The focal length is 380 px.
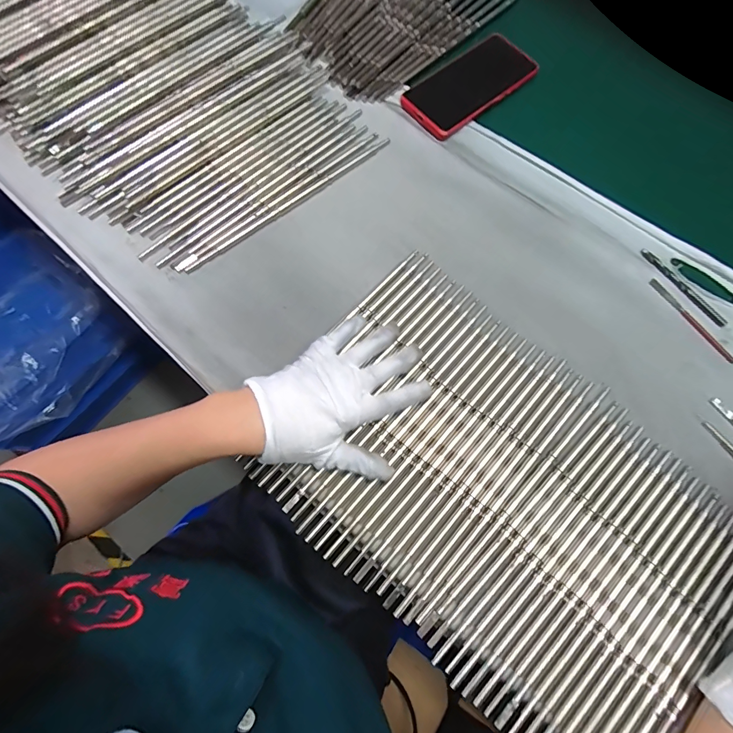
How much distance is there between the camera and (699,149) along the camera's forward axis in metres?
0.454

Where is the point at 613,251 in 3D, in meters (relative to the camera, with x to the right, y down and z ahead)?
(0.260, -0.121, 0.406)

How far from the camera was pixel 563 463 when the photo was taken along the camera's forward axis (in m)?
0.342

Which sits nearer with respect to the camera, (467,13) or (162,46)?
(162,46)

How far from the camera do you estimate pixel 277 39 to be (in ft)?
1.483

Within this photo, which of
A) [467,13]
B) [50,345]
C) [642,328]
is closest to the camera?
[642,328]

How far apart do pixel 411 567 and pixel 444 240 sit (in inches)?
12.41

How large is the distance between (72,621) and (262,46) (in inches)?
22.10

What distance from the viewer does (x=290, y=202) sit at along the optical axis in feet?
1.336

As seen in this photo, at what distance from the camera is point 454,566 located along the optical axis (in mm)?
316

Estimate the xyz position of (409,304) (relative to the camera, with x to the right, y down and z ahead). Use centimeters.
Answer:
(4.3, -6.1, 37.9)

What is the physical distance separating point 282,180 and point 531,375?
12.85 inches

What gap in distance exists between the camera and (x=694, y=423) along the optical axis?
0.356 metres

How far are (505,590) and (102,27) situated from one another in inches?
26.69

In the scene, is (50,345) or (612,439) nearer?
(612,439)

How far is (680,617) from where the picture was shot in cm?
30.9

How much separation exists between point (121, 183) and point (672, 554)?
0.616 meters

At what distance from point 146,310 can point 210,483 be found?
324 millimetres

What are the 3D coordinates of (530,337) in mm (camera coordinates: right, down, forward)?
(160, -28, 374)

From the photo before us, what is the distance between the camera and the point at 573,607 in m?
0.309

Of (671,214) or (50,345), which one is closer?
(671,214)

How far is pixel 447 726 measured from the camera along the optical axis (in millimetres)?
563

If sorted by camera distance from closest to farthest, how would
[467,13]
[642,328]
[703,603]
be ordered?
[703,603], [642,328], [467,13]
